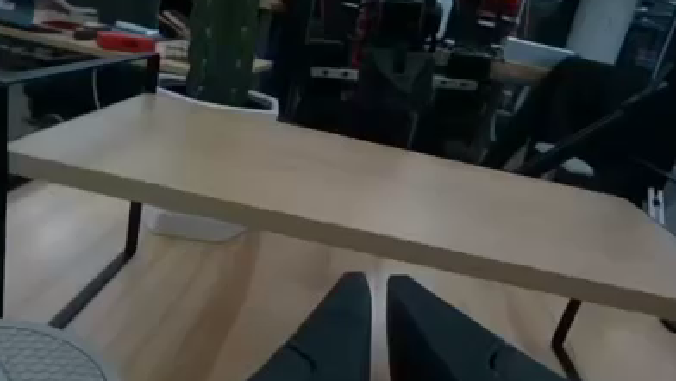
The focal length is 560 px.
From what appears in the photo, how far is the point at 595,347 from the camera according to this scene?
1.772 ft

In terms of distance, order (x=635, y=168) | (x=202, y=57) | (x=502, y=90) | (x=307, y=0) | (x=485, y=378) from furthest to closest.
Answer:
(x=307, y=0) > (x=502, y=90) > (x=635, y=168) > (x=202, y=57) > (x=485, y=378)

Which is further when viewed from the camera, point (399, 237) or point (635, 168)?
point (635, 168)

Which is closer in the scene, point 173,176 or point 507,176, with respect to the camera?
point 173,176

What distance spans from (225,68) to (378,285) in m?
0.265

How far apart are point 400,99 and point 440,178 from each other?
13.8 centimetres

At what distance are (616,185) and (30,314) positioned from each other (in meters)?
0.708

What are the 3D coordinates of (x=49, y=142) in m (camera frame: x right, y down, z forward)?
(-0.168, -0.028, 0.322)

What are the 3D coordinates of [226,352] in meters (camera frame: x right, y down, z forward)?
(-0.084, 0.123, 0.416)

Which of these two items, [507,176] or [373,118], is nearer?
[507,176]

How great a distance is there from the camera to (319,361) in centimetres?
6.9

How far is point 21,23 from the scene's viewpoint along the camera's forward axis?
207.7 cm

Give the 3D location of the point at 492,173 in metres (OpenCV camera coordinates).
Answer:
(0.132, -0.014, 0.483)

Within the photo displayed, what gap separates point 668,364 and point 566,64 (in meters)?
1.962

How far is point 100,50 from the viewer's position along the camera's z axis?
202.7 cm

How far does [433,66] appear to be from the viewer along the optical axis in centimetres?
57.5

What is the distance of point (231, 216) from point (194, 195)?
23 millimetres

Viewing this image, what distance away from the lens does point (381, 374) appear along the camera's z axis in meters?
0.428

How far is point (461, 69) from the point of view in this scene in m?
0.589

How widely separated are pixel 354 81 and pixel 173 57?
1709mm

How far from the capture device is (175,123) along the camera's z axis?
0.420 metres

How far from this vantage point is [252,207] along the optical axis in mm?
291

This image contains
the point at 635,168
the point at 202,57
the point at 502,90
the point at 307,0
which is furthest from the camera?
the point at 307,0
